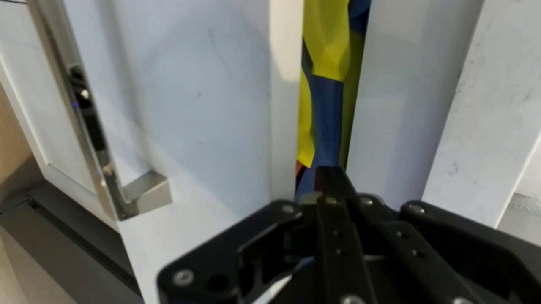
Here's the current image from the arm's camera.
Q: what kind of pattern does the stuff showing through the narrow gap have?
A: it has bold patches of yellow and dark blue, with a bit of red low down.
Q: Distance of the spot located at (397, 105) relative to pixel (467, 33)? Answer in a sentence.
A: As the crow flies, pixel (467, 33) to the spot located at (397, 105) is 5.1 cm.
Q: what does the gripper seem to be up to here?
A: it seems to be reaching toward a narrow opening between white panels, maybe to open it or get at what's inside.
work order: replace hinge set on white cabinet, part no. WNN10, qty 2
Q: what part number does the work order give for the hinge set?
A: the part number for the hinge set is WNN10.
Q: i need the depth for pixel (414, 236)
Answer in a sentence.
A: Along the camera's viewing axis, pixel (414, 236) is 9.6 cm out.
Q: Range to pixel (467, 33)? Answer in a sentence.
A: The photo places pixel (467, 33) at a depth of 15.5 cm.
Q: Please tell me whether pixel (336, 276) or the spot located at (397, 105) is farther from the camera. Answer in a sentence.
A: Of pixel (336, 276) and the spot located at (397, 105), the one with the larger depth is the spot located at (397, 105).
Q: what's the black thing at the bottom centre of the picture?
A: a black gripper with screws in it
